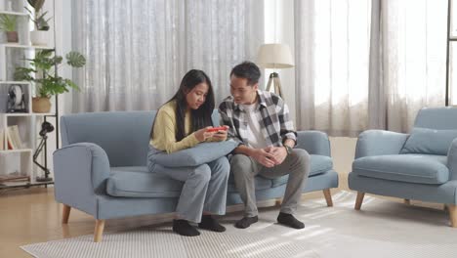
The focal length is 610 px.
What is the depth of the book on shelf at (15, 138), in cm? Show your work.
Opposite edges: (13, 125), (15, 149)
Real size ≈ 19.9 cm
Size in the image = √((15 - 13)² + (149 - 125)²) = 24 px
Depth = focal length × real size / size in the image = 610 × 19.9 / 24 = 505.8 cm
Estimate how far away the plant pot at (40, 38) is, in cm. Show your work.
Opposite edges: (30, 38), (48, 38)
Real size ≈ 15.0 cm
Size in the image = 48 - 30 = 18 px
Depth = focal length × real size / size in the image = 610 × 15.0 / 18 = 508.3 cm
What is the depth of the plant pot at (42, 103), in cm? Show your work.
Opposite edges: (31, 105), (51, 105)
Real size ≈ 16.1 cm
Size in the image = 51 - 31 = 20 px
Depth = focal length × real size / size in the image = 610 × 16.1 / 20 = 491.1 cm
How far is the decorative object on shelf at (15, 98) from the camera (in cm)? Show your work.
Opposite edges: (17, 84), (17, 112)
Real size ≈ 23.1 cm
Size in the image = 112 - 84 = 28 px
Depth = focal length × real size / size in the image = 610 × 23.1 / 28 = 503.2 cm
